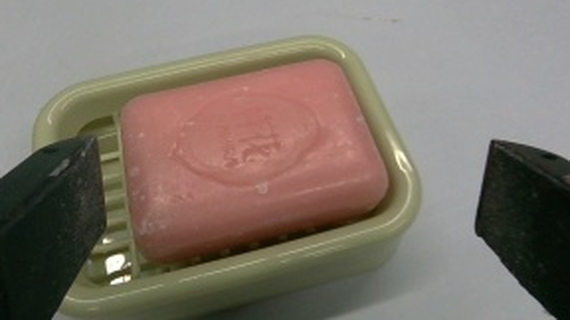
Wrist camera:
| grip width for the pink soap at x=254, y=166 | 5.3 cm. |
